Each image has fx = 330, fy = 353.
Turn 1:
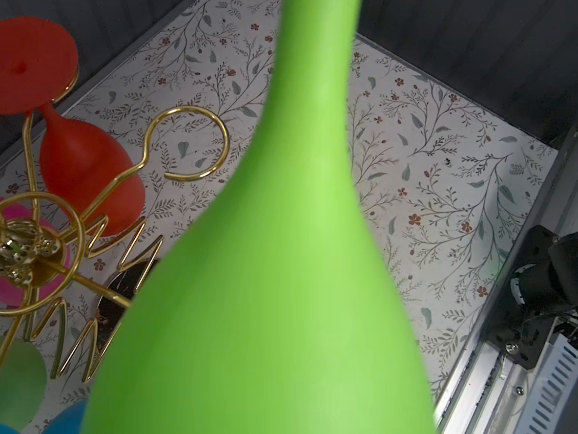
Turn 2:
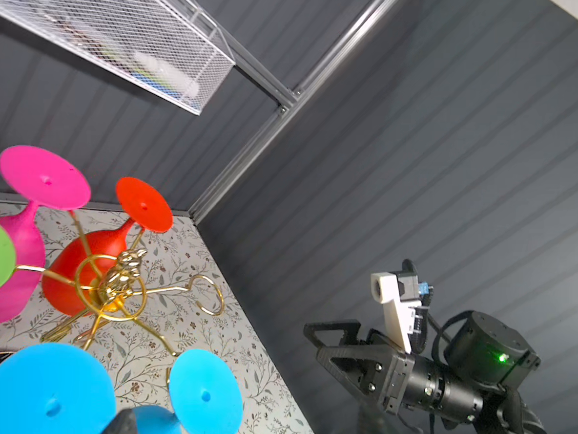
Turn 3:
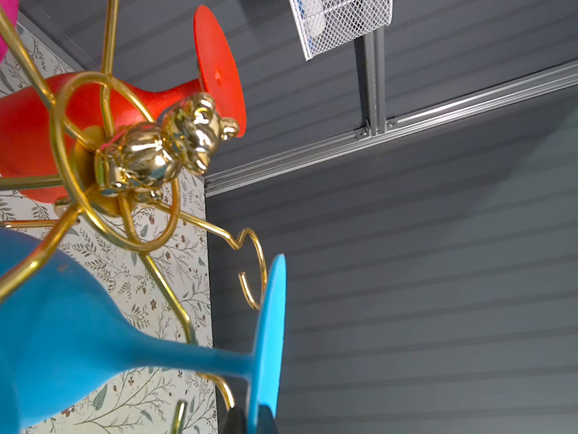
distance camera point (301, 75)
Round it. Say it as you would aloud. Sixty-five centimetres.
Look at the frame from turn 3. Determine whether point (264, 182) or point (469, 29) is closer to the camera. Point (469, 29).
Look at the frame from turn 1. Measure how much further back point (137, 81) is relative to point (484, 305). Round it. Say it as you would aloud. Eight centimetres.
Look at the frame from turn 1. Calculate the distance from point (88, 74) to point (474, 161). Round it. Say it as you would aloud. Seventy centimetres.
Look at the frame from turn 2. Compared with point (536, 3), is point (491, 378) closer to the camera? Yes.
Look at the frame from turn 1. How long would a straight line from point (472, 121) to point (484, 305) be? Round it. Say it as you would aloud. Thirty centimetres.
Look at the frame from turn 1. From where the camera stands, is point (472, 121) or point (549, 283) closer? Point (549, 283).
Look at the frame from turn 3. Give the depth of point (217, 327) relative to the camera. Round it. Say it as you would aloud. Seventy-nine centimetres.
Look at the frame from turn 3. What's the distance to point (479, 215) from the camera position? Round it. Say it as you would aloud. Seventy-two centimetres.
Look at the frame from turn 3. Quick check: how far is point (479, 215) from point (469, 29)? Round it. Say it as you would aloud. Thirty-two centimetres.
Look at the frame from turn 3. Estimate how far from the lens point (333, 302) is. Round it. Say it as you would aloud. Seventy-four centimetres.
